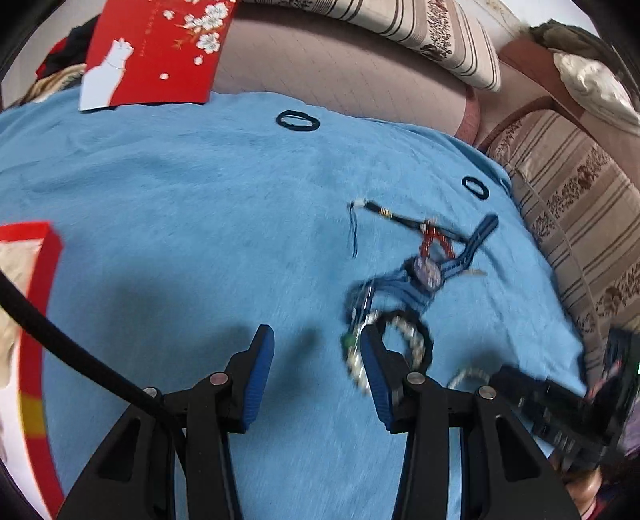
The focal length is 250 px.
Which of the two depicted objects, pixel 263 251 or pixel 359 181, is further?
pixel 359 181

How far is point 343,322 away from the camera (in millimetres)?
169

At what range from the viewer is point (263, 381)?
0.09 meters

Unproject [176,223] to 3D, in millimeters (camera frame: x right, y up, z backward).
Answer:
(-106, 34, -160)

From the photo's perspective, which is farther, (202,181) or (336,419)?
(202,181)

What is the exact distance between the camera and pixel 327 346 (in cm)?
15.6

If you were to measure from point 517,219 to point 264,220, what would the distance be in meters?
0.54

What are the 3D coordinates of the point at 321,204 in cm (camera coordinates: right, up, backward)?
(0.2, 5.7, -21.5)

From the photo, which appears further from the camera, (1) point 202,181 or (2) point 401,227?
(2) point 401,227

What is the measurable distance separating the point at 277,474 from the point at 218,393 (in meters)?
0.09

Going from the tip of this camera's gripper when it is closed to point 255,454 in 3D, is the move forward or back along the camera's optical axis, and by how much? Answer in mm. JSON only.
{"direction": "back", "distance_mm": 24}

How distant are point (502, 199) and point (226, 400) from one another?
0.60 m

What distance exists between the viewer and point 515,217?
40.7 cm

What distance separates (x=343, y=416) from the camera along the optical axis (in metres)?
0.13

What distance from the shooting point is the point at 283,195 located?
20.6 cm

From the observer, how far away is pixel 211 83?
0.26 m

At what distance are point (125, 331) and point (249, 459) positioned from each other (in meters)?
0.10

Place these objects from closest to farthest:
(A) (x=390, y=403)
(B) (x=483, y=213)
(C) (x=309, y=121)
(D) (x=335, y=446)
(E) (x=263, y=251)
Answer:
(A) (x=390, y=403), (D) (x=335, y=446), (E) (x=263, y=251), (C) (x=309, y=121), (B) (x=483, y=213)

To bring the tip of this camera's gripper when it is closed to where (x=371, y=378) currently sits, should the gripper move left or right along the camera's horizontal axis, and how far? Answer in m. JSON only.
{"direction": "right", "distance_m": 0.022}

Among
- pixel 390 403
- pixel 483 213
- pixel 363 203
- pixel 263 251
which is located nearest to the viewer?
pixel 390 403

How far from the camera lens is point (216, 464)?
0.04m

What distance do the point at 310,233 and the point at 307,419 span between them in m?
0.14

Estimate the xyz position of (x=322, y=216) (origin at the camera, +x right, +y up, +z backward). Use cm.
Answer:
(0.3, 4.4, -20.8)

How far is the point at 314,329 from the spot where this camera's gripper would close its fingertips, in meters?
0.03

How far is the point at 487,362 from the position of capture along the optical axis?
19.2cm

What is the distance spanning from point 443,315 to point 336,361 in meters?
0.12

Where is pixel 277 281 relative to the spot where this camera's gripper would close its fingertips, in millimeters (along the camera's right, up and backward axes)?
(-28, 26, -36)
